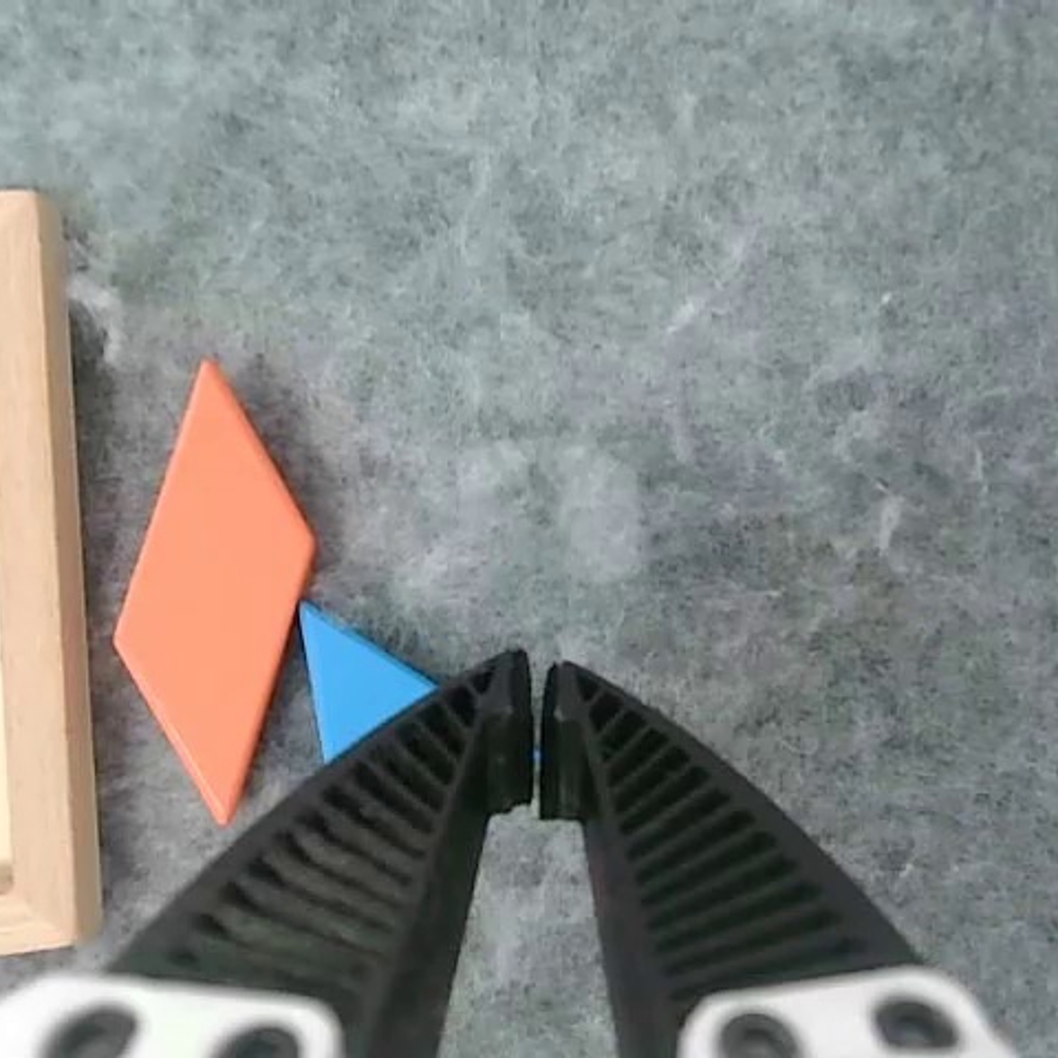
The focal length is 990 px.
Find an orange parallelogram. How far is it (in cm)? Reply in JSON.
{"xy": [217, 583], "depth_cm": 16.2}
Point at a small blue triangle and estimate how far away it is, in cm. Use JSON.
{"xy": [358, 686], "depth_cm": 16.3}
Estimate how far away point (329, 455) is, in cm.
17.2
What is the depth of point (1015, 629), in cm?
17.8
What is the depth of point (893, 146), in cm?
18.2
